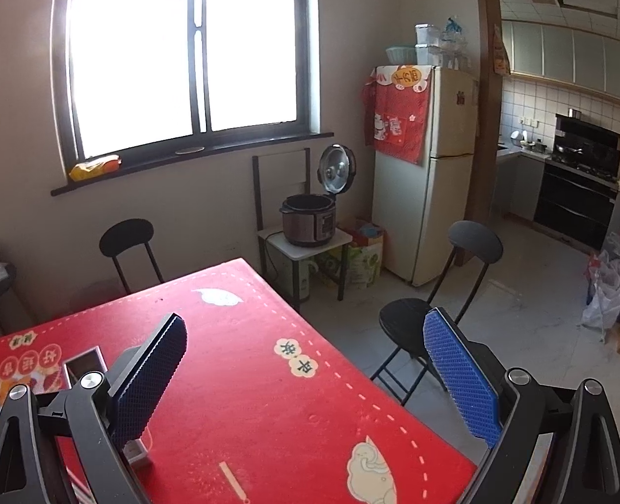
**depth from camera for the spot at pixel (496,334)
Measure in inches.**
59.3 in

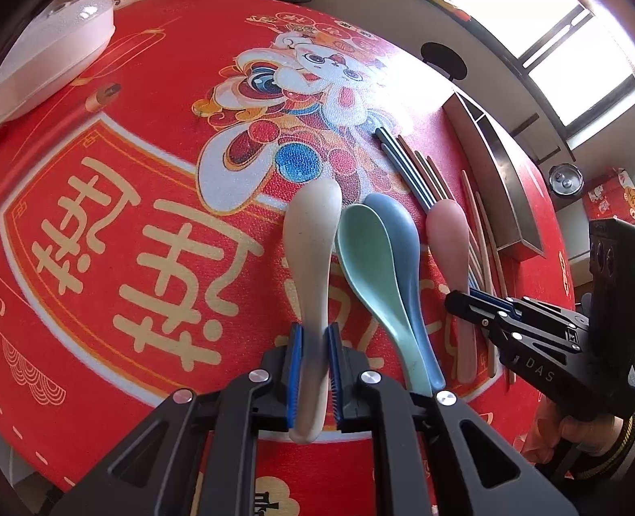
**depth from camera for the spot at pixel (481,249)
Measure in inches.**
8.1 in

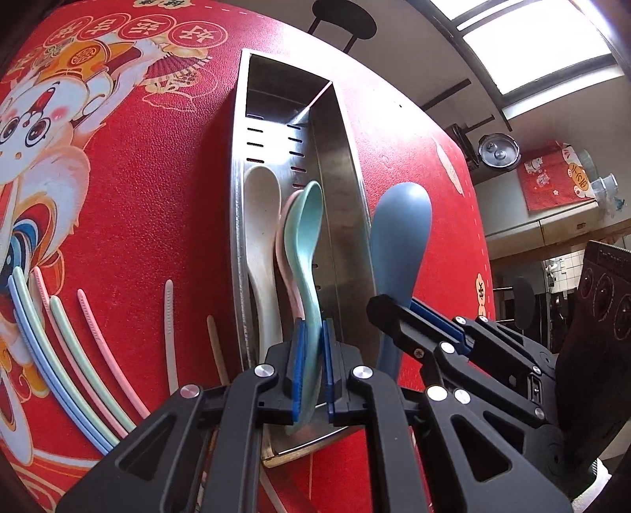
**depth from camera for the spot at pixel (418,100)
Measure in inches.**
40.6 in

